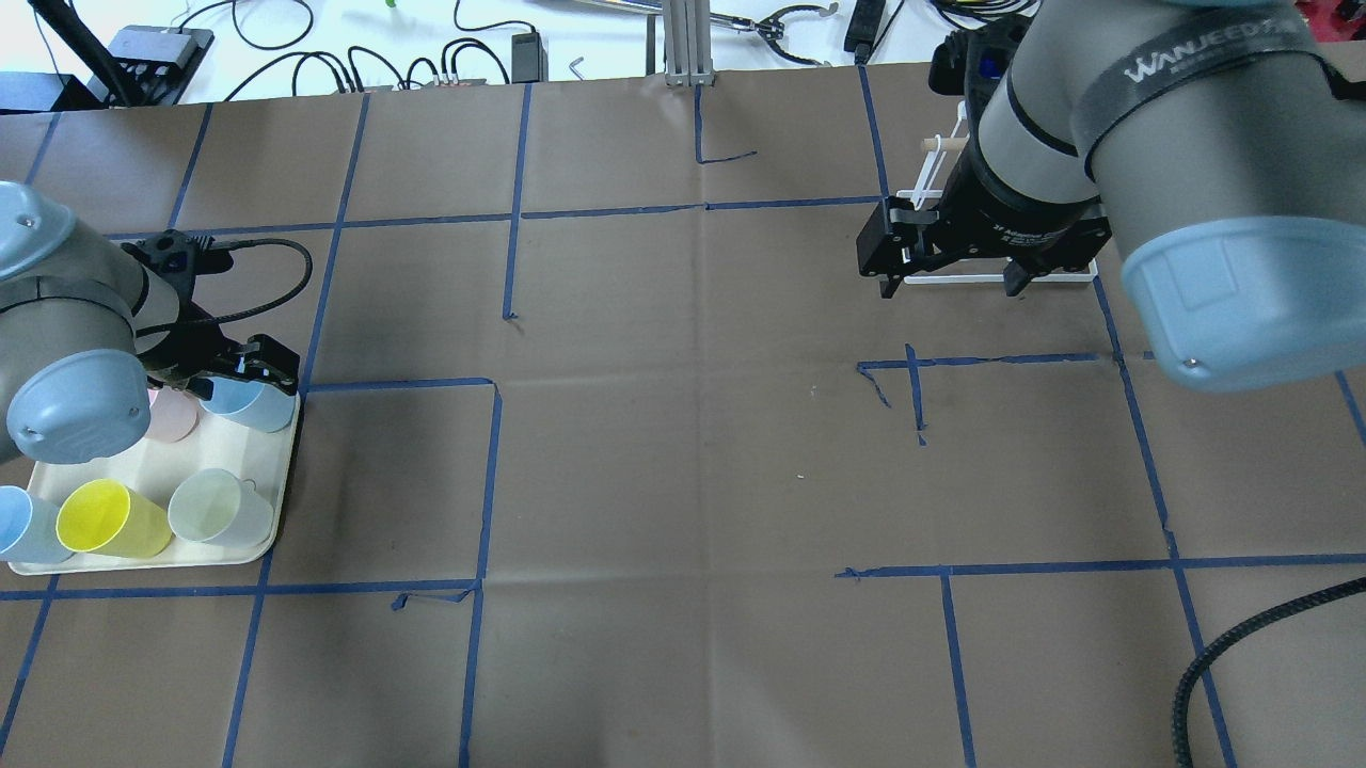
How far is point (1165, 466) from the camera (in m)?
0.807
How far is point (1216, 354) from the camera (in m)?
0.246
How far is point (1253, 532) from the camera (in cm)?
77.6
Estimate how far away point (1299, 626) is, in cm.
73.9
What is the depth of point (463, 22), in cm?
127.1
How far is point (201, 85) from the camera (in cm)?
123.1
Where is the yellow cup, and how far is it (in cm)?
(99, 515), 80.8 cm
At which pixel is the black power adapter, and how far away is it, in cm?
(529, 60), 120.2 cm
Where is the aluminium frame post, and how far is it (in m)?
(689, 62), 1.031 m
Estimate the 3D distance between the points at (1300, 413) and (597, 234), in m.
0.845
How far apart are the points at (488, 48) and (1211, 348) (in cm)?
121.5
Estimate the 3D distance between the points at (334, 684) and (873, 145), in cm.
90.9
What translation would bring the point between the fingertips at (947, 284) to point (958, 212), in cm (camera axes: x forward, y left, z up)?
-12.7, 3.8, 2.4
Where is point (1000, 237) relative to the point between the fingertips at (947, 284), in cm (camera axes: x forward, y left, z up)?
-13.5, 1.7, 0.8
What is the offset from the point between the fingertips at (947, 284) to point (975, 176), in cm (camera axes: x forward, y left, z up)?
-15.4, 3.9, 3.7
